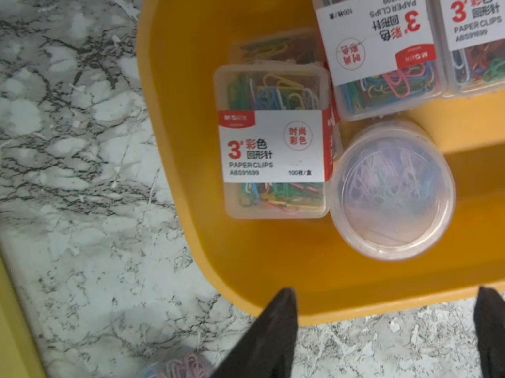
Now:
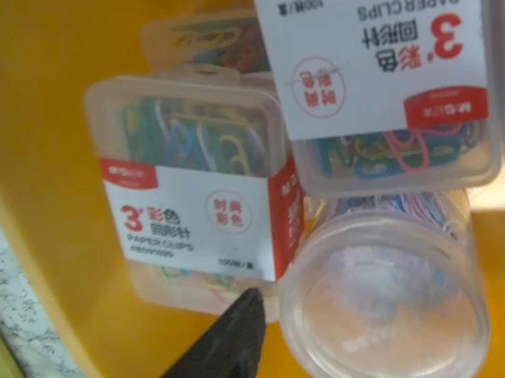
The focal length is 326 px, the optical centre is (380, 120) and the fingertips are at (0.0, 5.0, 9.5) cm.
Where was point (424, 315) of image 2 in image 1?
[416, 187]
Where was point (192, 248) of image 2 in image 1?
[272, 165]
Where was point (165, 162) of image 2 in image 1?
[260, 109]
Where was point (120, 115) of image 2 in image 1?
[227, 90]
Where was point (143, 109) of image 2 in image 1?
[241, 85]
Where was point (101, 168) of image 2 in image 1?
[218, 118]
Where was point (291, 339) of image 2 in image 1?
[338, 221]
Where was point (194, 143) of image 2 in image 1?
[275, 99]
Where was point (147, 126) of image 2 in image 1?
[244, 94]
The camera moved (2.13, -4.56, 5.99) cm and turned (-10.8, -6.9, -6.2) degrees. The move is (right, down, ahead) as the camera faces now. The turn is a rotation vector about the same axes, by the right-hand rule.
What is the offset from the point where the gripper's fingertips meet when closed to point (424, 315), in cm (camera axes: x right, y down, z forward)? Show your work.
Same point in image 1: (416, 187)
Lens distortion: small
Corrected for the turn = (416, 187) rotated by (10.8, 6.9, 6.2) degrees = (451, 131)
Shift in y = 131 − 315 = -184 px
Pixels from centre = 131 − 120 = 11 px
Depth = (focal length × move down − pixels from centre × move ahead) / shift = (326 × (-4.56) − 11 × 5.99) / (-184) = (-1486.56 − 65.89) / (-184) = -1552.45 / (-184) = 8.4 cm
Right of the camera ≈ 1.1 cm
Down from the camera ≈ 4.8 cm
Offset = (right, down, depth) − fingertips = (1.1, 4.8, 8.4) − (0.0, 5.0, 9.5) = (1.1, -0.2, -1.1) cm
Would the fingertips close on that exact spot? yes
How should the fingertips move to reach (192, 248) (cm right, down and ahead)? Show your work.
Same point in image 1: (272, 165)
Lens distortion: small
Corrected for the turn = (272, 165) rotated by (10.8, 6.9, 6.2) degrees = (314, 93)
Shift in y = 93 − 248 = -155 px
Pixels from centre = 93 − 120 = -27 px
Depth = (focal length × move down − pixels from centre × move ahead) / shift = (326 × (-4.56) − (-27) × 5.99) / (-155) = (-1486.56 − (-161.73)) / (-155) = -1324.83 / (-155) = 8.5 cm
Right of the camera ≈ -5.0 cm
Down from the camera ≈ 3.2 cm
Offset = (right, down, depth) − fingertips = (-5.0, 3.2, 8.5) − (0.0, 5.0, 9.5) = (-5.0, -1.8, -1.0) cm
Would the fingertips close on that exact spot? no
